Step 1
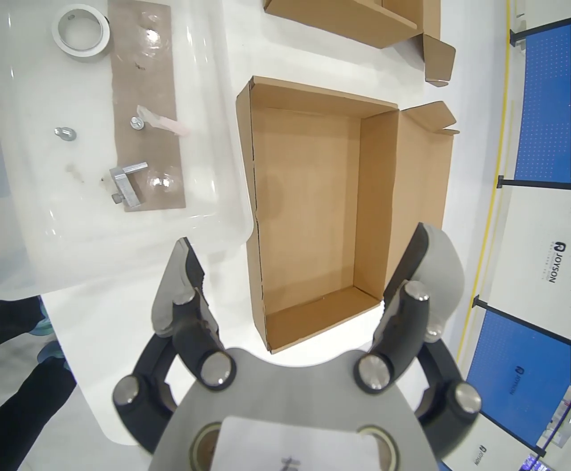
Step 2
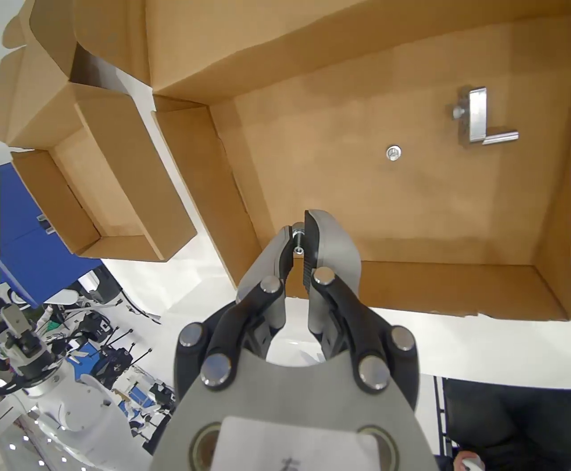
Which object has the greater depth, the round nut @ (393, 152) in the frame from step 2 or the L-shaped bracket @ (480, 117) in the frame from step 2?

The round nut.

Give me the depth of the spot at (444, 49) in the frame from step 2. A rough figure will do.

0.15 m.

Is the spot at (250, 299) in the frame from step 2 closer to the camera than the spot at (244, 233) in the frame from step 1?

Yep.

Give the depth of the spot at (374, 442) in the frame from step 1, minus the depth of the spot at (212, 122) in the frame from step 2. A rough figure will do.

-0.18 m.

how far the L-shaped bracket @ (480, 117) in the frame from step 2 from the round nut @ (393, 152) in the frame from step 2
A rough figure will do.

0.06 m.

